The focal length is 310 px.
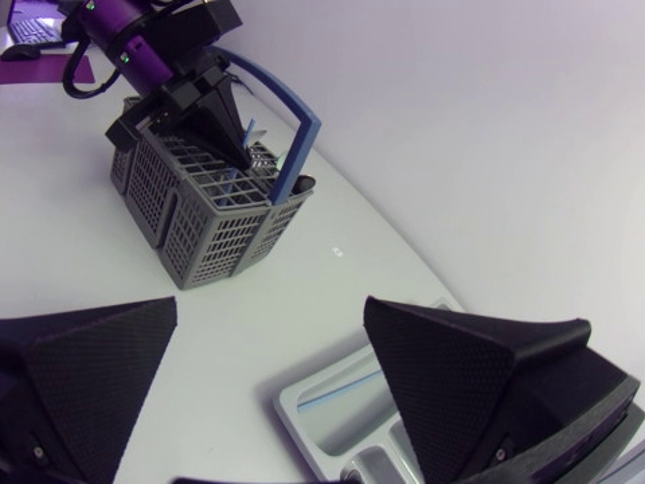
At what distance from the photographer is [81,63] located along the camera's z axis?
0.51m

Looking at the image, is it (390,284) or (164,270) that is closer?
(164,270)

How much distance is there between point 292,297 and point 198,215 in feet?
0.59

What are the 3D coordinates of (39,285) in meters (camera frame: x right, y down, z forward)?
(-0.259, 0.046, 0.191)

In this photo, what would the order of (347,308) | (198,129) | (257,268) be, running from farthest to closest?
(347,308), (257,268), (198,129)

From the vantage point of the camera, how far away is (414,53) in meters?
0.62

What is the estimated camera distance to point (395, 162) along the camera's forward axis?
0.72m

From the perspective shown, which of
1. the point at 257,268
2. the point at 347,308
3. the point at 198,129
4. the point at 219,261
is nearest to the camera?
the point at 198,129

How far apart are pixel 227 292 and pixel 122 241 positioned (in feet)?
0.44

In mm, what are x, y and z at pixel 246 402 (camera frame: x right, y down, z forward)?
(-65, 151, 251)

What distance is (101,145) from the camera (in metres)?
0.37

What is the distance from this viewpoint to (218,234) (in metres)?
0.26

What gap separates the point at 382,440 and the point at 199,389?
0.18 meters

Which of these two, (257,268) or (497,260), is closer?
(257,268)

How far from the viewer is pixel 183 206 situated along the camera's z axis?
25.5 centimetres

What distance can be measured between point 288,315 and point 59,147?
1.355 ft

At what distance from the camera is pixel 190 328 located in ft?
0.89

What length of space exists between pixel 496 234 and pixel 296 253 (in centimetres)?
45.2

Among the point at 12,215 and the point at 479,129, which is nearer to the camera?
the point at 12,215

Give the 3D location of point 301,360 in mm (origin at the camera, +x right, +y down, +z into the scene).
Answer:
(-20, 132, 321)

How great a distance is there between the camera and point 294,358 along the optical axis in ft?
1.05

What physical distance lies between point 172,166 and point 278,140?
539mm

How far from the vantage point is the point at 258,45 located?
90.4cm
